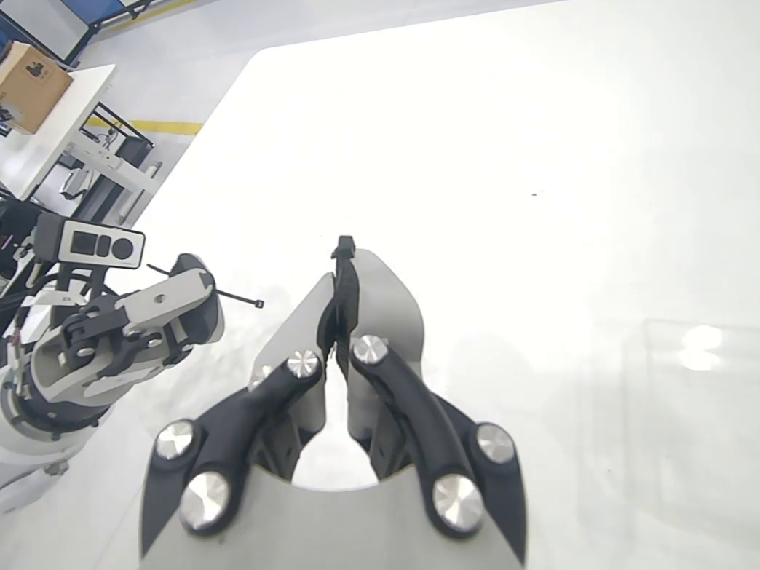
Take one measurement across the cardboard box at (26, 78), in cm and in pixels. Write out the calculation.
Real size ≈ 27.0 cm
Endpoints: (6, 108), (44, 55)
Apparent size = √((44 − 6)² + (108 − 55)²) = 65 px
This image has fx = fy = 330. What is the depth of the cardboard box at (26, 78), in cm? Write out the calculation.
Depth = focal length × real size / apparent size = 330 × 27.0 / 65 = 137.1 cm
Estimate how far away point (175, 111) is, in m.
2.247
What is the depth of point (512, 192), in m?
0.281
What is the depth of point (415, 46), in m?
0.411
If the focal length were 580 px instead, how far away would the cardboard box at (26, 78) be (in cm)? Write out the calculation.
Depth = focal length × real size / apparent size = 580 × 27.0 / 65 = 240.9 cm
